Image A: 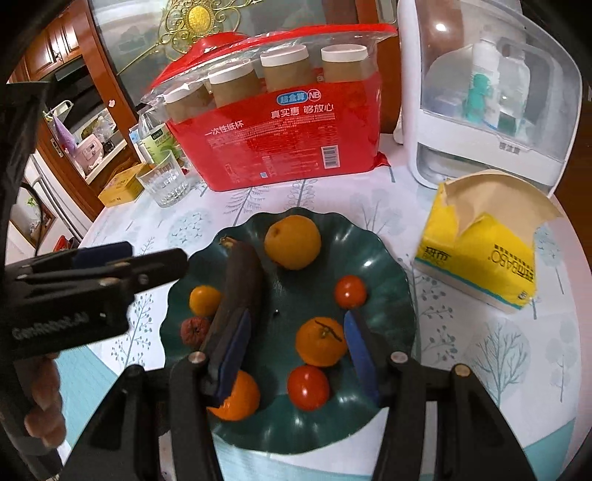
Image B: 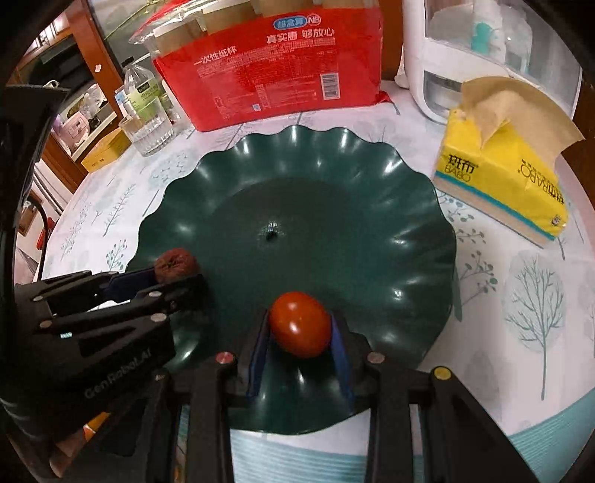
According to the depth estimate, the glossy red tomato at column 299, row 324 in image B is 4 inches from the camera.
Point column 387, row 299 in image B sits 5 inches from the camera.
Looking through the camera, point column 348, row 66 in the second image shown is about 8 inches away.
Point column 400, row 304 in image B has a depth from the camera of 5 inches.
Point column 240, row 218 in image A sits 12 inches from the camera.
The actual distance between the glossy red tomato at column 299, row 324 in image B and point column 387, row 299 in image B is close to 2 inches.
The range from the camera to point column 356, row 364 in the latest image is 3 inches.
